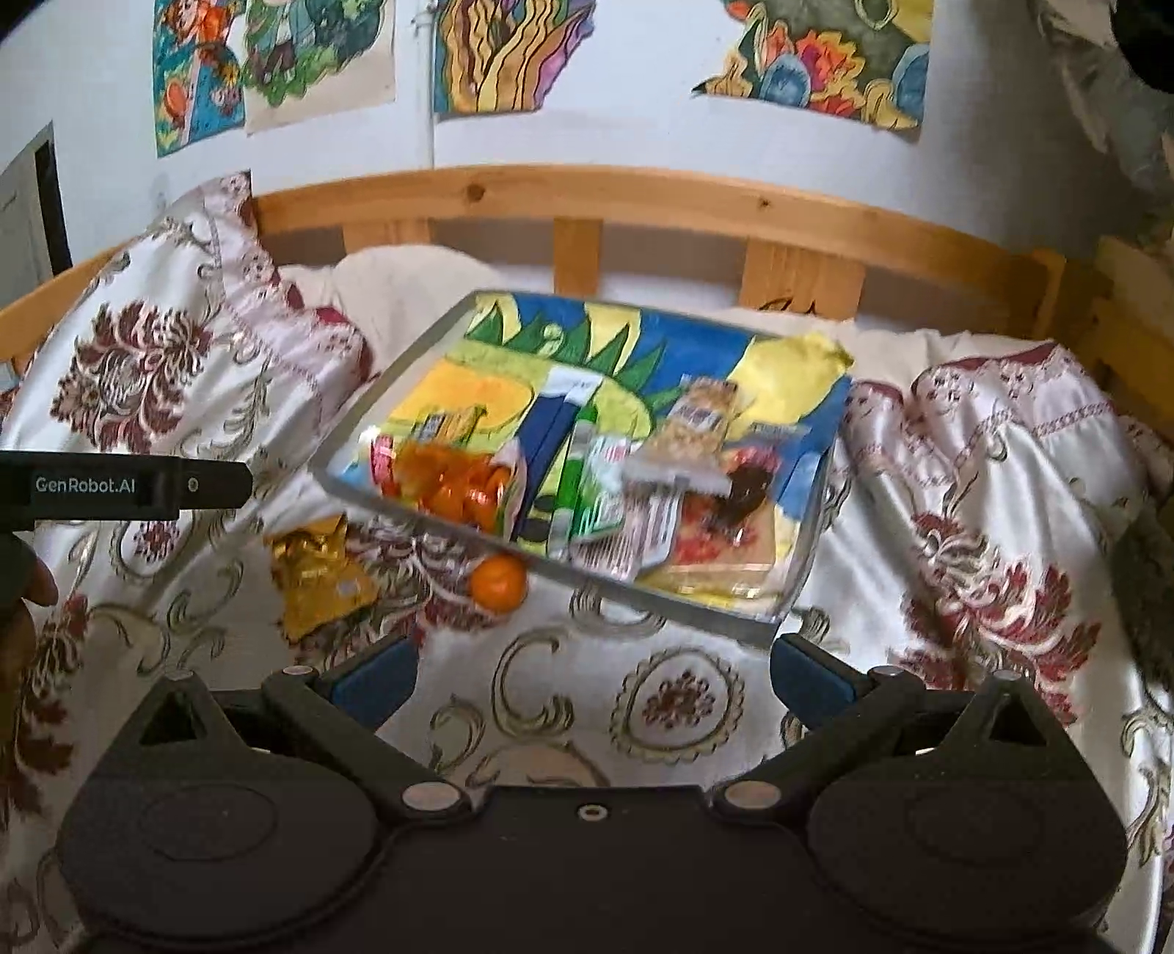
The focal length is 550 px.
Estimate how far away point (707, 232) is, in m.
0.468
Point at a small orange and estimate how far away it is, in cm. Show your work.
Pixel: (499, 577)
Opposite edges: (498, 554), (498, 613)
Apparent size = 613 - 554 = 59 px
Real size: about 3.5 cm
Depth = focal length * real size / apparent size = 550 * 3.5 / 59 = 32.6 cm
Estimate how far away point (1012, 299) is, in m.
0.408
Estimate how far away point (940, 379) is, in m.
0.330
